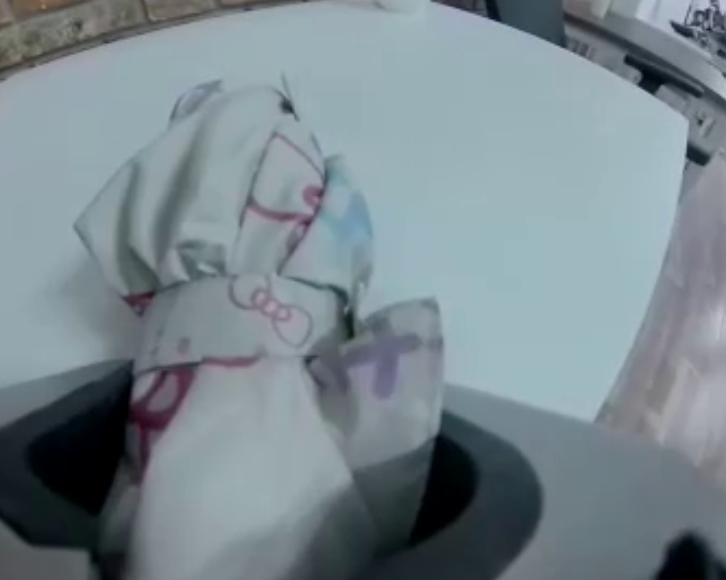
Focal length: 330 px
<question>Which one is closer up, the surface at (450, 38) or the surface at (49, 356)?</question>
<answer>surface at (49, 356)</answer>
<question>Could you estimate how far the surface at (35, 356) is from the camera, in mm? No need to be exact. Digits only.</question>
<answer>93</answer>
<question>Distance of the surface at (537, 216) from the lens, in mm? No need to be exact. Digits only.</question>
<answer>192</answer>
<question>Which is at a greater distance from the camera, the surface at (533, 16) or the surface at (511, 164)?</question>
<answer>surface at (533, 16)</answer>
